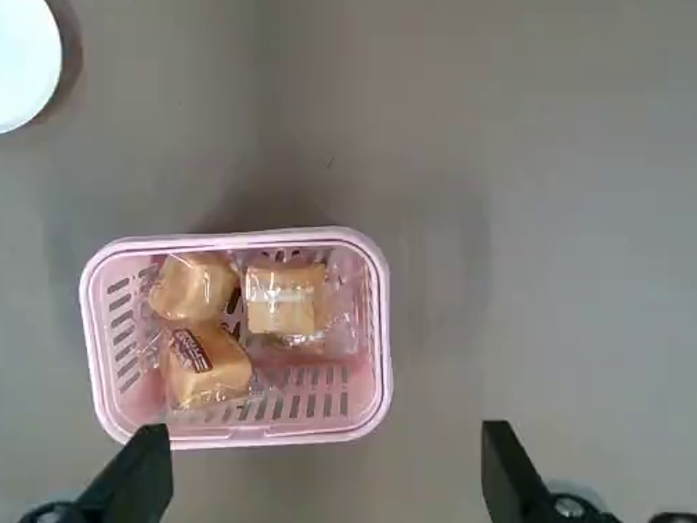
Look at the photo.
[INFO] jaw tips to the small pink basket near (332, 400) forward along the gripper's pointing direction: 39 cm
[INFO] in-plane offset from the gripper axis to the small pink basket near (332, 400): 2 cm to the left, 16 cm down
